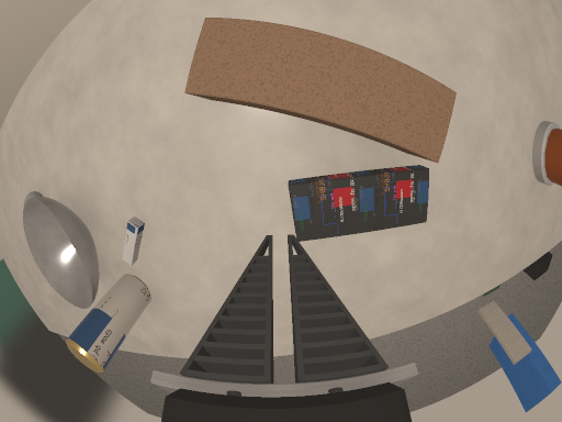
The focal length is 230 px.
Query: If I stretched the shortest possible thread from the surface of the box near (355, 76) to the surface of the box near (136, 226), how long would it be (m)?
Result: 0.148 metres
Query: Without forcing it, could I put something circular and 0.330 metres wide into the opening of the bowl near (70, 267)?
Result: no
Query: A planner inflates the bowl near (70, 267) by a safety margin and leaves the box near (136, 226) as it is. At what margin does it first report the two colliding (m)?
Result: 0.036 metres
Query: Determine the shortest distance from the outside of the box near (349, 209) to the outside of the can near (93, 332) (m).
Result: 0.211 metres
